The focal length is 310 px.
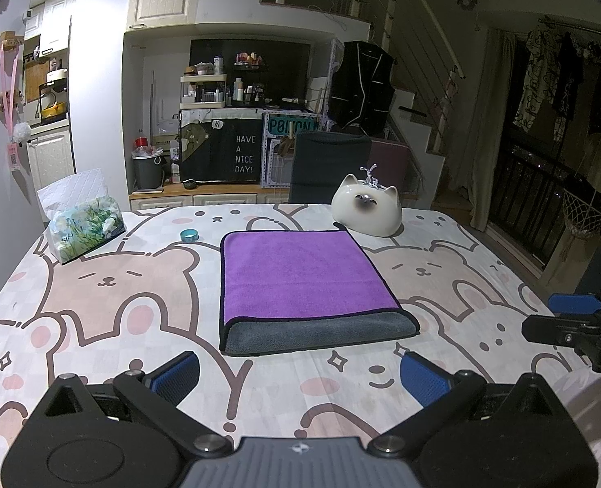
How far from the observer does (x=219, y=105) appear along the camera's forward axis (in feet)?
6.578

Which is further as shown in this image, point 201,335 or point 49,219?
point 49,219

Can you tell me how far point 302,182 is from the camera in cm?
144.2

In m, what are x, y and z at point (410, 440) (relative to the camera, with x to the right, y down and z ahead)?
(0.026, 0.044, 0.056)

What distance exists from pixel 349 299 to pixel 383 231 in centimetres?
27.2

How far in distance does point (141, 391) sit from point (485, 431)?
9.5 cm

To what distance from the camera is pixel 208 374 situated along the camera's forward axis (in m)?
0.344

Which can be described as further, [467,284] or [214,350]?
[467,284]

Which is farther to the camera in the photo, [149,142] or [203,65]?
[149,142]

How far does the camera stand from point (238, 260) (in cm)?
56.0

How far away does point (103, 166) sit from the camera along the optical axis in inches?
73.93

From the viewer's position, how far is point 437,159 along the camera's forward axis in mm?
2478

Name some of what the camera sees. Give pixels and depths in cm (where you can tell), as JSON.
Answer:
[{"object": "table", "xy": [97, 304], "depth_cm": 41.7}, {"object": "chair", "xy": [329, 165], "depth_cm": 143.2}, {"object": "towel", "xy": [301, 279], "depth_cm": 53.1}, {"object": "tissue pack", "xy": [82, 226], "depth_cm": 52.3}, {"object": "small teal ring", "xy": [189, 234]}, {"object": "white ceramic cat", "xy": [368, 208], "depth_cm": 69.5}]

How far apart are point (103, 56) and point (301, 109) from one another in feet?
5.181

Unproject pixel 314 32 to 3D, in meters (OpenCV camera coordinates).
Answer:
(0.098, -1.546, 1.816)

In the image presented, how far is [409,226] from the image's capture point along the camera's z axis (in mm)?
803

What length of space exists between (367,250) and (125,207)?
2101 mm

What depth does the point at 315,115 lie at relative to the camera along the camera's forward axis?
2.150 metres
